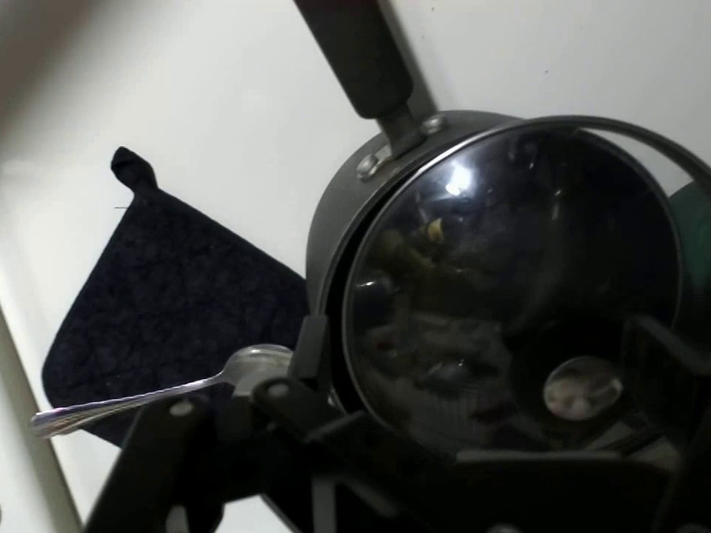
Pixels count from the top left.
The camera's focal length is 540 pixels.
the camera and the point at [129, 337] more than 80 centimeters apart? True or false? false
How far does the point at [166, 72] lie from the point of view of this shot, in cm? Maybe 30.4 centimeters.
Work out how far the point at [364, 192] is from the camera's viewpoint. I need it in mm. It's 244 millimeters away.
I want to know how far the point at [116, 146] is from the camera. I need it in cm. It's about 31.3 centimeters away.
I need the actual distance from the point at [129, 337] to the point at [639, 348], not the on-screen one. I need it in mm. roughly 294 millimeters
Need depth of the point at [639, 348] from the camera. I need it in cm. Its depth is about 14.6 centimeters.
